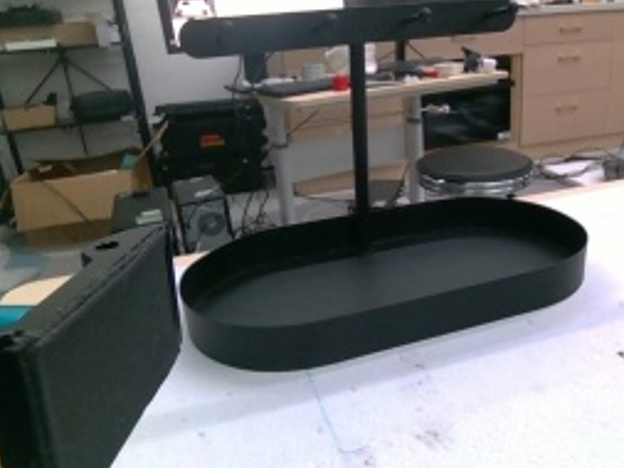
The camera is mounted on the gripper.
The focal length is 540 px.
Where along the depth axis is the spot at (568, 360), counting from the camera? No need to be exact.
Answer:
Roughly 0.3 m.
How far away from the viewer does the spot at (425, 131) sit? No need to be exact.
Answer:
2.8 m from the camera.
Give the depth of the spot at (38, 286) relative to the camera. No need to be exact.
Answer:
It's about 0.5 m away.
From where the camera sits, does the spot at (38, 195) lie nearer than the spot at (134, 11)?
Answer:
yes
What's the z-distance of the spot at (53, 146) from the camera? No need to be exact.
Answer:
I'd estimate 3.1 m.
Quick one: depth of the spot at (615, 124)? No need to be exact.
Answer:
The spot at (615, 124) sits about 2.9 m away.
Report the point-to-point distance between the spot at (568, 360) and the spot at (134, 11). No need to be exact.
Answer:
Approximately 3.2 m.
